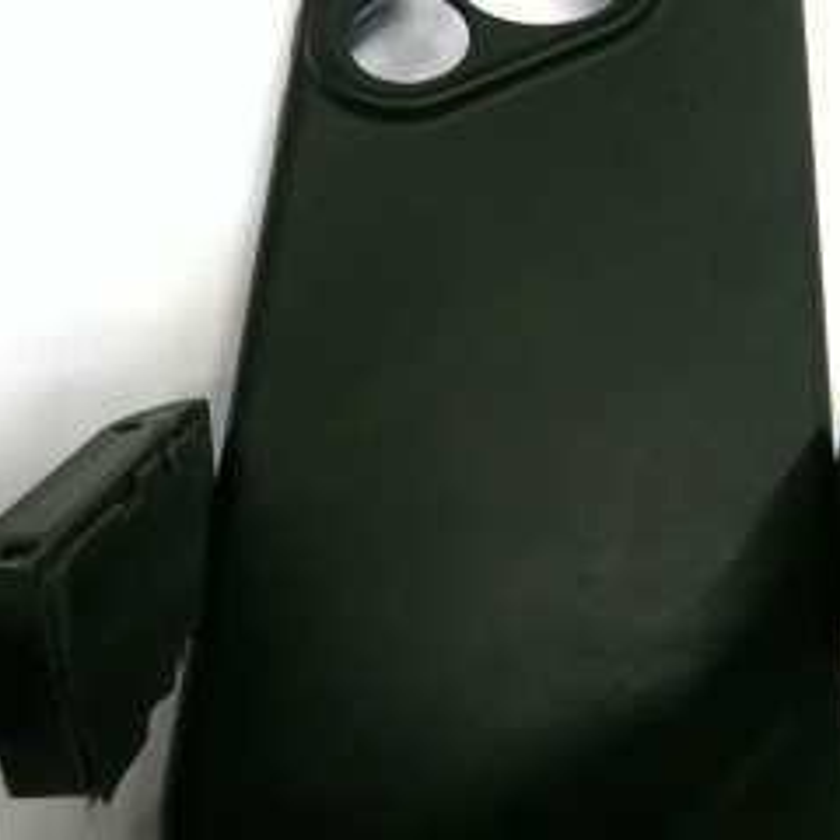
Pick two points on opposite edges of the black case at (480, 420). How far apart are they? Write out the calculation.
Real size ≈ 7.2 cm
Edge pixels: (232, 420), (827, 420)
Apparent size = 827 − 232 = 595 px
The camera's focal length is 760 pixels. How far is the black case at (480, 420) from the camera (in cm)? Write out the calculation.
Distance = focal length × real size / apparent size = 760 × 7.2 / 595 = 9.2 cm
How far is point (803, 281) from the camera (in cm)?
9.5
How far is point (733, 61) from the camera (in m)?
0.105
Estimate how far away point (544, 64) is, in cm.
10.6
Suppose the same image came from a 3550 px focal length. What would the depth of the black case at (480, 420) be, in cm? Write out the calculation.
Distance = focal length × real size / apparent size = 3550 × 7.2 / 595 = 43.0 cm
